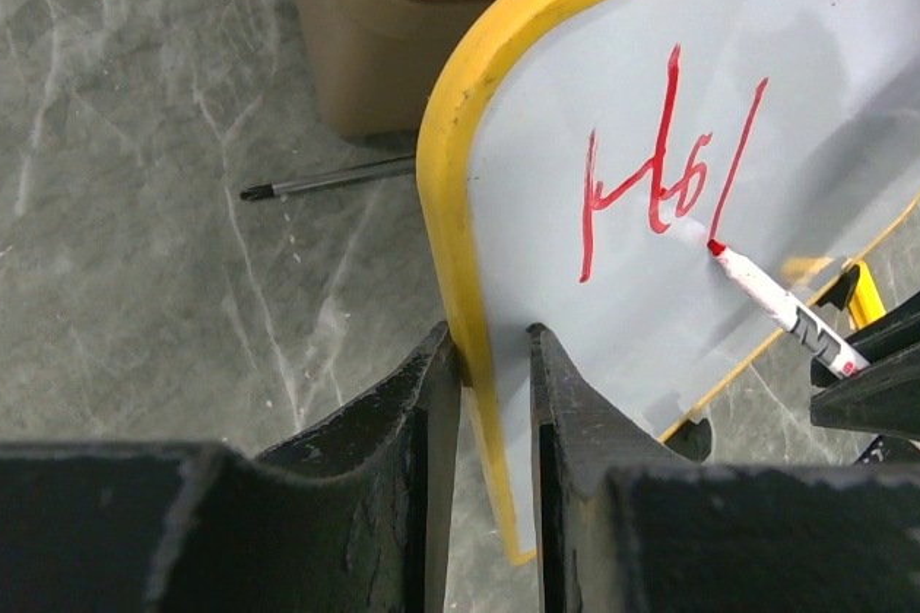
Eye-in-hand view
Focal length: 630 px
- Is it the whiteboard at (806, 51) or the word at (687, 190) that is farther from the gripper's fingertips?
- the whiteboard
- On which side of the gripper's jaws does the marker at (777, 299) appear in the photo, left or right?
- right
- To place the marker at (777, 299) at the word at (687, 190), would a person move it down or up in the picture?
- up
